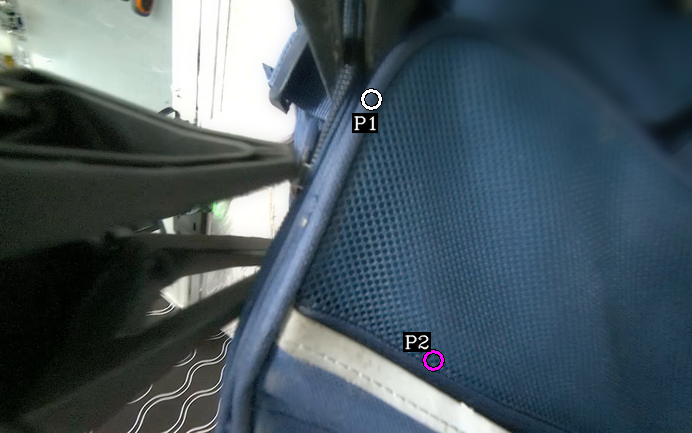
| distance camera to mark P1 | 8 centimetres. |
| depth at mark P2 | 7 centimetres. |
